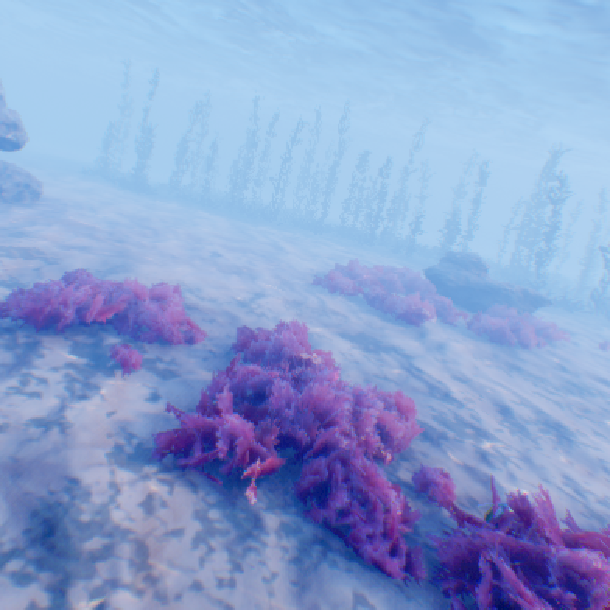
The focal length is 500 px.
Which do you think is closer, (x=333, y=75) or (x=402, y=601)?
(x=402, y=601)

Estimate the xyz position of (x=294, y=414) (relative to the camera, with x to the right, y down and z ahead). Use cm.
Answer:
(-12, 112, 550)

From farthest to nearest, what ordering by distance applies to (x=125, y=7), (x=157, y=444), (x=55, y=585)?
(x=125, y=7) > (x=157, y=444) > (x=55, y=585)

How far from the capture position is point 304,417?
5.51 metres

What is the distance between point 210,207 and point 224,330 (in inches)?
917

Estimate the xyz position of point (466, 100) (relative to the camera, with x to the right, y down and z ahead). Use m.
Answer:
(13.42, -17.19, 39.86)

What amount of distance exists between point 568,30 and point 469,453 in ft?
77.8

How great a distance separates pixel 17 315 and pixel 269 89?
5547 cm

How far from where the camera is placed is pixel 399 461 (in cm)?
608

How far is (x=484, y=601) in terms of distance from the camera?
154 inches

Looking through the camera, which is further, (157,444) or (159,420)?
(159,420)

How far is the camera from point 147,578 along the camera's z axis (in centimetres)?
365

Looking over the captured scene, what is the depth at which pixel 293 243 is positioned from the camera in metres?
23.2

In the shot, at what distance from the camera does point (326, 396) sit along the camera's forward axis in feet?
18.4

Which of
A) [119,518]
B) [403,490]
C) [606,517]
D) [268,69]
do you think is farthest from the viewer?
[268,69]

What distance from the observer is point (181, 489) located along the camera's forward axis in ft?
15.1

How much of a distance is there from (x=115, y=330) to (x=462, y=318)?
34.5 feet

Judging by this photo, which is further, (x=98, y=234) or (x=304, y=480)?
(x=98, y=234)

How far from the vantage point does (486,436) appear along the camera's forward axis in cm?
739

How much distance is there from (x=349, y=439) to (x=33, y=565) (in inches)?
115

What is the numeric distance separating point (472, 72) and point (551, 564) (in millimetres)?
34029

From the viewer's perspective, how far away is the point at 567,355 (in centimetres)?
1398

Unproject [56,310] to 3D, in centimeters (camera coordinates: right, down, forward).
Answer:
(-346, 4, 692)
